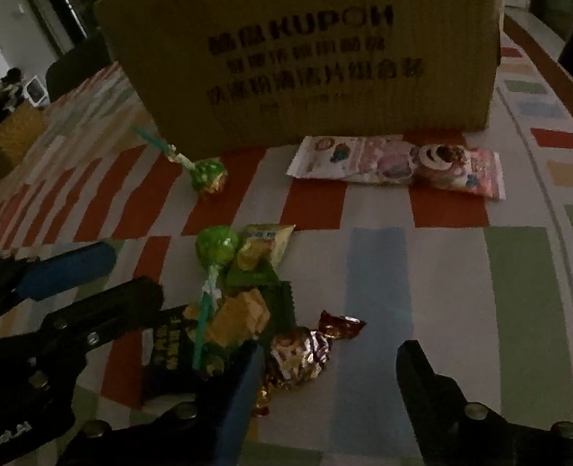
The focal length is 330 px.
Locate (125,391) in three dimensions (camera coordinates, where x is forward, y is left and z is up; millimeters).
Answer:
(155, 94, -86)

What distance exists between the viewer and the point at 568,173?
0.149m

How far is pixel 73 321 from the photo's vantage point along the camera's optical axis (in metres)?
0.094

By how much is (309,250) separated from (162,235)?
0.351ft

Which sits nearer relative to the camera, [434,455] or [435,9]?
[434,455]

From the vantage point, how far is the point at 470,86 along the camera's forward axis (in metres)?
0.160

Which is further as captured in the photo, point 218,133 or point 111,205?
point 111,205

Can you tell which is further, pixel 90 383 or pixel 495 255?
pixel 90 383

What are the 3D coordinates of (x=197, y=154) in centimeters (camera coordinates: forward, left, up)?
(24.6, 7.0, 6.1)

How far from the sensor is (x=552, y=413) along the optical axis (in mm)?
87

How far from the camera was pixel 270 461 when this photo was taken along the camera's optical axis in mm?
116

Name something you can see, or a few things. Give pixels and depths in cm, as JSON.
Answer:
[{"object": "black-green snack bag", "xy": [171, 351], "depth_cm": 14.7}, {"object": "green lollipop", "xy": [208, 175], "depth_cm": 20.5}, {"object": "checked cloth", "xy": [528, 266], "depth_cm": 12.8}, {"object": "brown cardboard box", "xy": [315, 36], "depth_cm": 15.5}, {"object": "pink-white snack packet", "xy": [400, 162], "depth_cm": 17.6}, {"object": "foil-wrapped candy", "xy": [304, 351], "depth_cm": 12.3}]

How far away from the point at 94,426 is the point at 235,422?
0.039m

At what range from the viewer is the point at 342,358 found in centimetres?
13.4

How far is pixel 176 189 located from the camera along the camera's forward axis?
0.241 metres

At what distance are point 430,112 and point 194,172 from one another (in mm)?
155

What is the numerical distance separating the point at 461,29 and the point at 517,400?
0.597 feet

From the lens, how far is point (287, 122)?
8.29 inches
